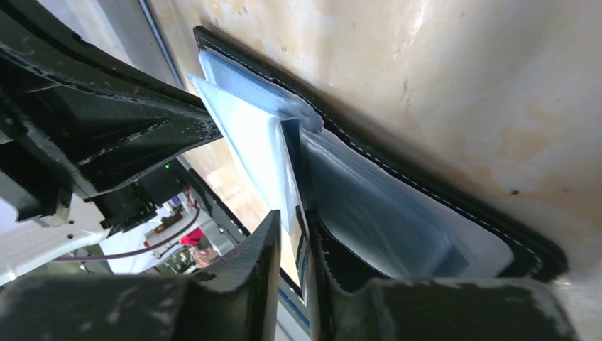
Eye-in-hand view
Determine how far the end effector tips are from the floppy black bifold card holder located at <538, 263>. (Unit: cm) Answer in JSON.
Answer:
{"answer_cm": 9.9}
